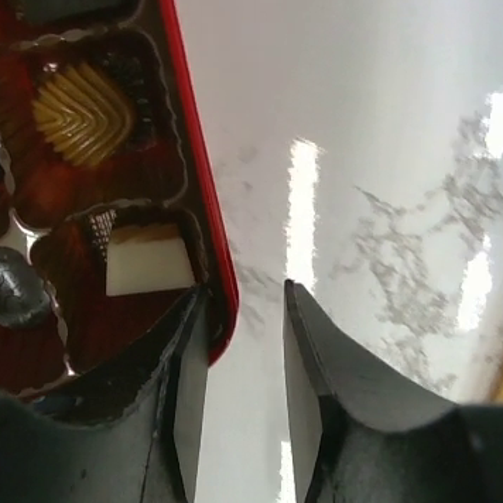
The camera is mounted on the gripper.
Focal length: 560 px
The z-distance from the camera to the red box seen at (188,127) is 121 mm.
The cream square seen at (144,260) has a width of 20 mm.
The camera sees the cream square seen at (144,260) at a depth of 140 mm.
